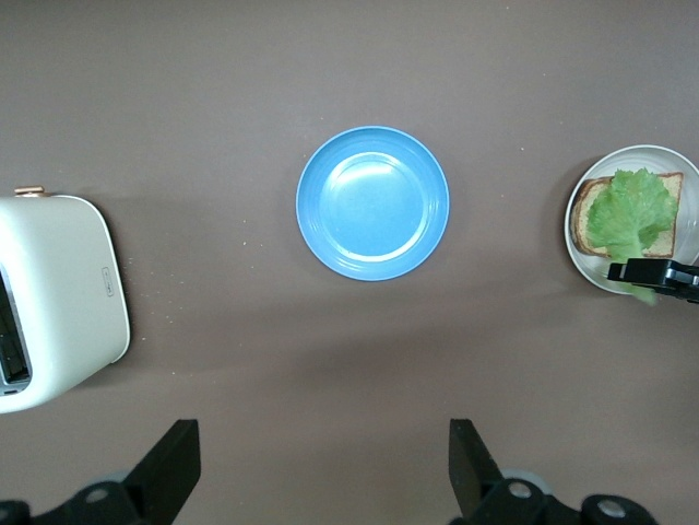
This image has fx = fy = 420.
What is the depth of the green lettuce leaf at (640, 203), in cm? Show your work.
Real size ≈ 10.7 cm
Opposite edges: (606, 247), (660, 179)
Size in pixels = sqrt((660 - 606)^2 + (247 - 179)^2) = 87 px
Depth = focal length * real size / size in pixels = 420 * 10.7 / 87 = 51.7 cm
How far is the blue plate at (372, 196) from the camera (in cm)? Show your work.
Real size ≈ 19.9 cm
Opposite edges: (372, 127), (372, 280)
Size in pixels = 280 - 127 = 153 px
Depth = focal length * real size / size in pixels = 420 * 19.9 / 153 = 54.6 cm
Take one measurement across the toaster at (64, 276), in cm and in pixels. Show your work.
Real size ≈ 23.5 cm
Opposite edges: (64, 195), (64, 391)
Size in pixels = 391 - 195 = 196 px
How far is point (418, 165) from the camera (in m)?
0.55
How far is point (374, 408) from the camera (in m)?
0.61
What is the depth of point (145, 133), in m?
0.55
